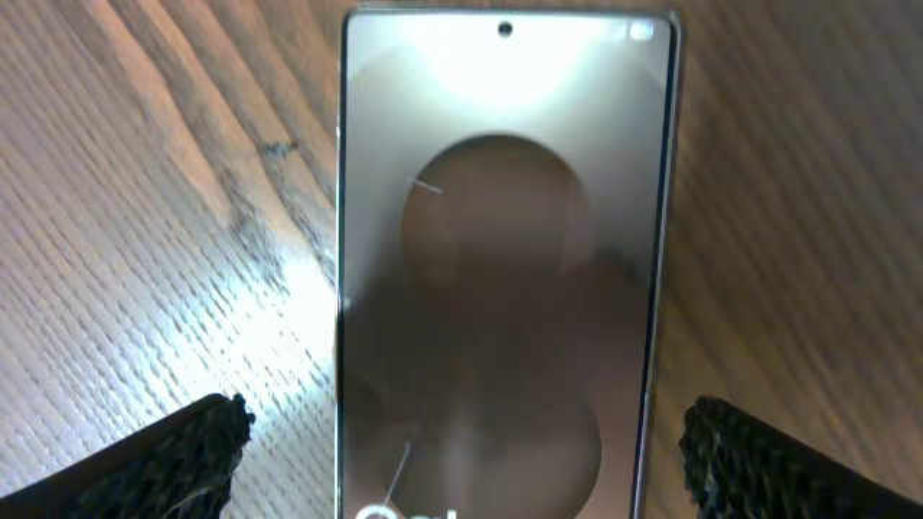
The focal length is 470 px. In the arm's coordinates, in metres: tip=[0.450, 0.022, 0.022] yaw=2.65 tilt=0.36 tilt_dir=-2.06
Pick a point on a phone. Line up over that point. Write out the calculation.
Phone: pixel (508, 105)
Spot straight below the gripper: (461, 383)
Offset right in the picture ~ 0.011 m
Offset up in the picture ~ 0.068 m
Picture right, in the arm's axes = (cos(yaw), sin(yaw)) = (cos(2.65), sin(2.65)) = (-0.882, 0.472)
Picture up, in the arm's axes = (-sin(yaw), cos(yaw)) = (-0.472, -0.882)
Move = offset right * picture right + offset up * picture up = 0.011 * (-0.882, 0.472) + 0.068 * (-0.472, -0.882) = (-0.042, -0.055) m
New position = tip + move = (0.450, 0.022) + (-0.042, -0.055) = (0.408, -0.033) m
Length of the move = sqrt((-0.042)**2 + (-0.055)**2) = 0.069 m
Already lined up (within 0.02 m)? 0.069 >= 0.02, so no
